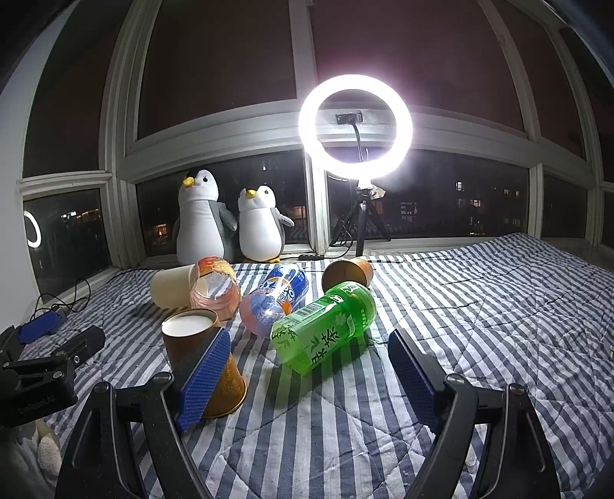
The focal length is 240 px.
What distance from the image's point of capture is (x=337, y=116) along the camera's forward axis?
0.525 meters

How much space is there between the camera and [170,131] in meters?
0.565

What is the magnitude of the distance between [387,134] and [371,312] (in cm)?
50.4

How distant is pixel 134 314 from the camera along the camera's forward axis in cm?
35.6

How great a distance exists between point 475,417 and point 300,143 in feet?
2.169

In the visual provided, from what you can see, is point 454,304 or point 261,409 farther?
point 454,304

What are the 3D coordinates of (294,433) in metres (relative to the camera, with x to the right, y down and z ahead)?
(-0.011, 0.134, 0.155)

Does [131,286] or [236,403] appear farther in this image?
[131,286]

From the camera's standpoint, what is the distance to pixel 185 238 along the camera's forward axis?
58.5 centimetres

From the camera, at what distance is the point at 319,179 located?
617 mm

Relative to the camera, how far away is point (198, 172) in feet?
1.826

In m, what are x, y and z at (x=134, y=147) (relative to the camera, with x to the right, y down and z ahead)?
(-0.607, -0.415, 0.584)

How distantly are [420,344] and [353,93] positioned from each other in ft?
2.036

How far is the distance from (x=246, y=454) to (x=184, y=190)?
2.036 ft

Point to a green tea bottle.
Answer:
[324, 328]

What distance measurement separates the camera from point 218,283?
32.3 cm

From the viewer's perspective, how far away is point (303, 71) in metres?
0.509

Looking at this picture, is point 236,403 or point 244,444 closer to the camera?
point 244,444
